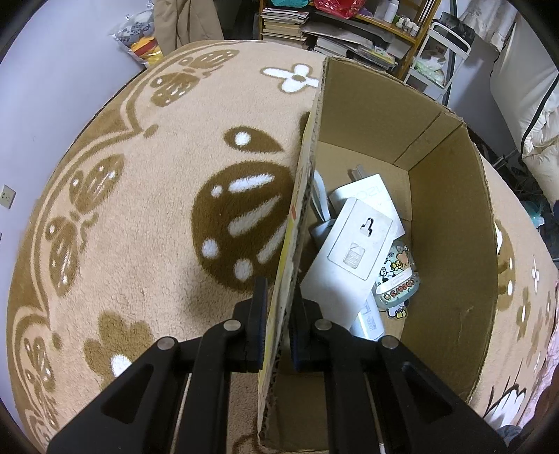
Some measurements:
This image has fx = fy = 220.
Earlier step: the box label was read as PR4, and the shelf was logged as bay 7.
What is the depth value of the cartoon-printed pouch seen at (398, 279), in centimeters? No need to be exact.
16 cm

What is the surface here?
It is a soft beige fabric with a brown and white floral pattern.

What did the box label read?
PR4

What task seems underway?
The gripper seems to be handling the cardboard box or the items in it.

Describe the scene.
An open cardboard box holding several white items and a colourful printed object sits on a patterned beige and brown fabric. Black gripper fingers reach in from the bottom of the view, at the near side of the box. Shelves with stacked papers and bottles are in the background.

